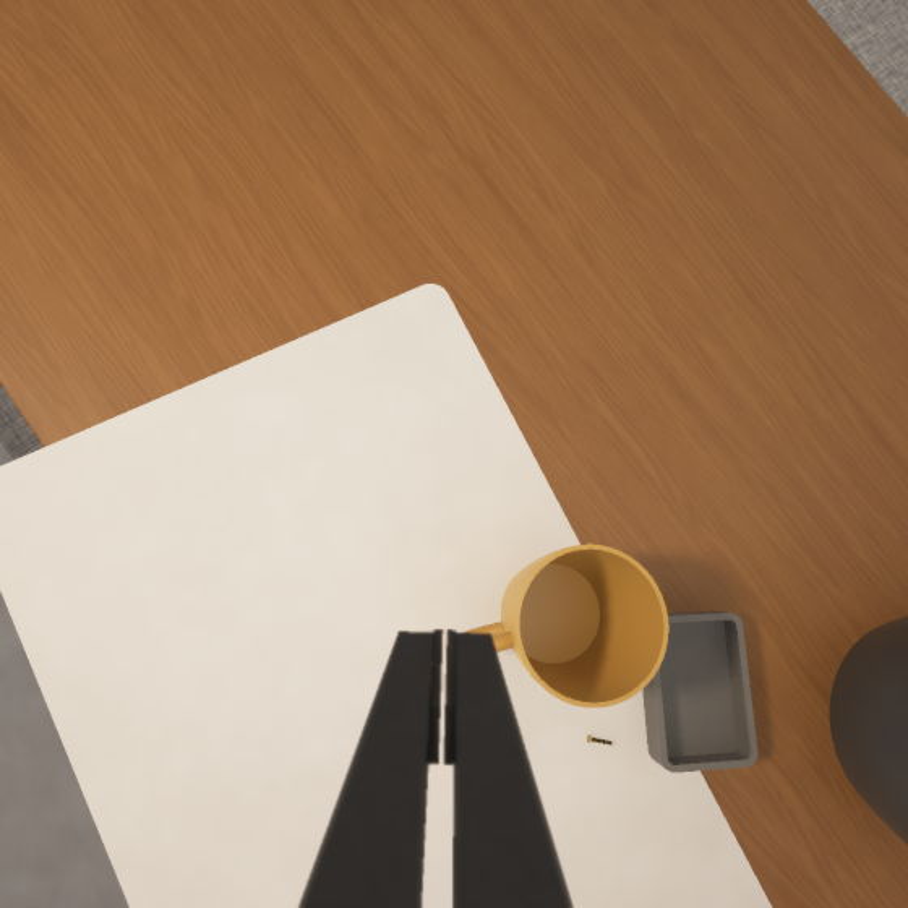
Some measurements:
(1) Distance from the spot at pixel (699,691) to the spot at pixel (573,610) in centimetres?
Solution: approximately 11.0cm
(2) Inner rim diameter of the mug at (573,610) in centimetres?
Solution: approximately 8.7cm
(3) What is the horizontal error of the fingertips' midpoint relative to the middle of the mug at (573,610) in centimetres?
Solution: approximately 11.1cm
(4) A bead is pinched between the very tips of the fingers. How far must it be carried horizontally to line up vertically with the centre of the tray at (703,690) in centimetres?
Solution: approximately 22.4cm
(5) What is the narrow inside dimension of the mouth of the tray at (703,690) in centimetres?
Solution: approximately 6.1cm
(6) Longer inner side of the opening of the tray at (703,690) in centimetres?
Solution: approximately 9.4cm
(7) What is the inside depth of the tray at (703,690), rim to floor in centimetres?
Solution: approximately 1.7cm
